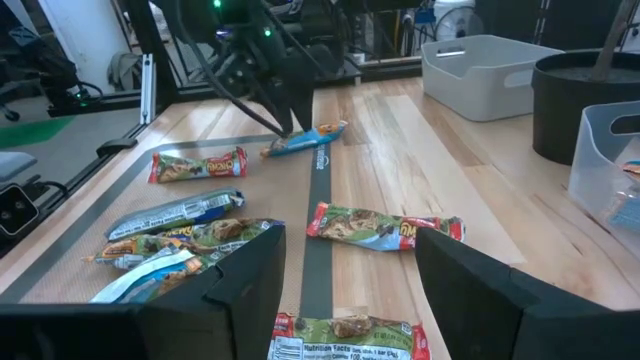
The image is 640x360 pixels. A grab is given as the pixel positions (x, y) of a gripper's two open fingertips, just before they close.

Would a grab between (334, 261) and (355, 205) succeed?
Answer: Yes

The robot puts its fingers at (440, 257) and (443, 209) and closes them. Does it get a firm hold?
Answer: No

